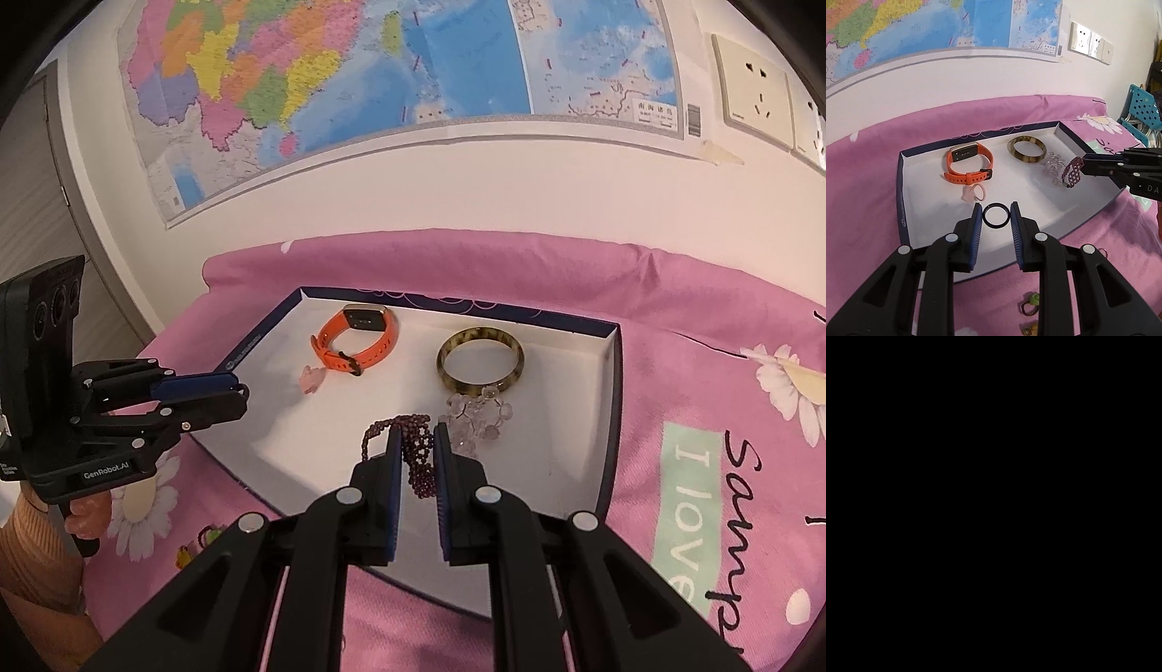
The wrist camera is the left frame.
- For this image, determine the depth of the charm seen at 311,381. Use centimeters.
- 24.4 centimeters
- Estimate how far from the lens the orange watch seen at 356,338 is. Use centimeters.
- 27.4 centimeters
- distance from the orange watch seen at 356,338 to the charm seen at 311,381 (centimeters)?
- 5.6 centimeters
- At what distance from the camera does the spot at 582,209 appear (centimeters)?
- 23.4 centimeters
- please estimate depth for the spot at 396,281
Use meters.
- 0.350 meters
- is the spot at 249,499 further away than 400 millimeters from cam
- Nope
